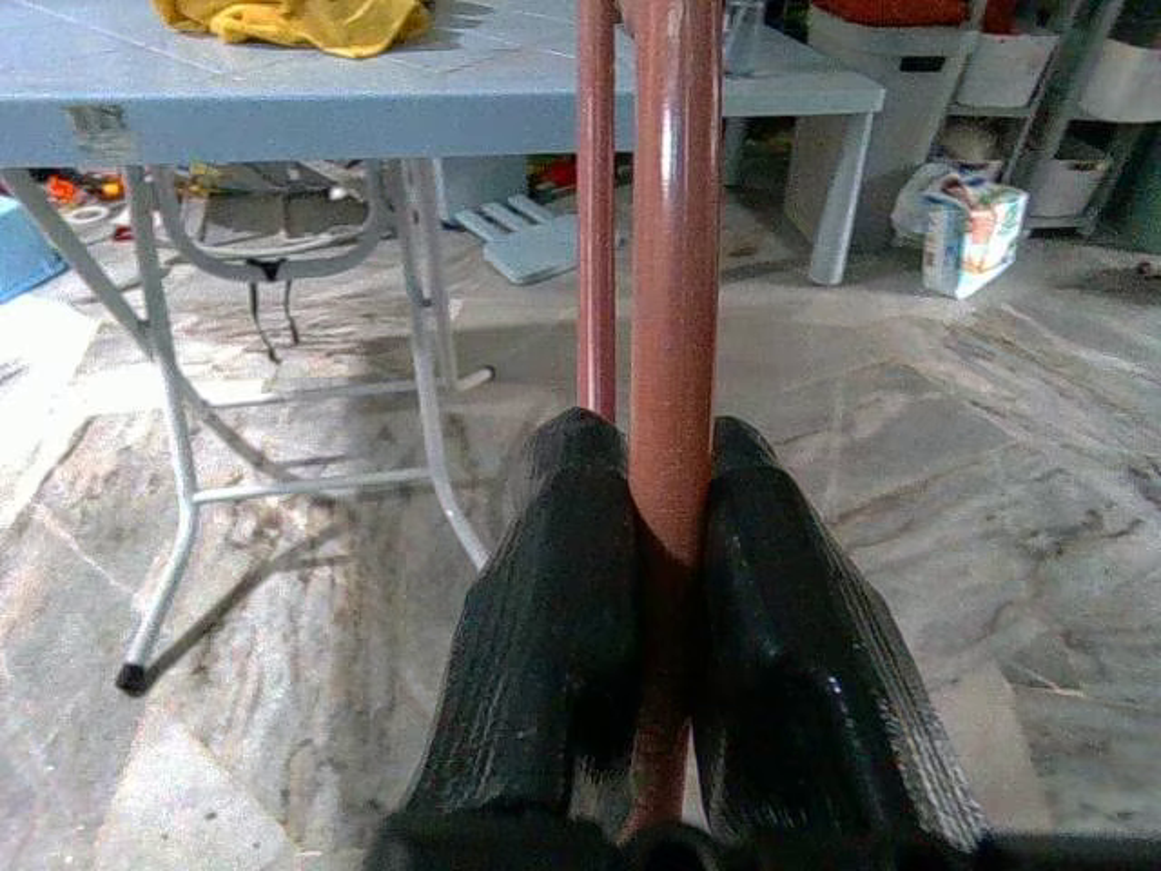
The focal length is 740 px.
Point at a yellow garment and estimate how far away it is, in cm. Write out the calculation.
Position in the image: (352, 28)
Opposite edges: (182, 29), (423, 29)
Size in the image = 423 − 182 = 241 px
Real size ≈ 18.1 cm
Depth = focal length × real size ÷ size in the image = 740 × 18.1 ÷ 241 = 55.6 cm
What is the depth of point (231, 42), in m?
0.534
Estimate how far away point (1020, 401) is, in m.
1.443
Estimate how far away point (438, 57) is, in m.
0.521
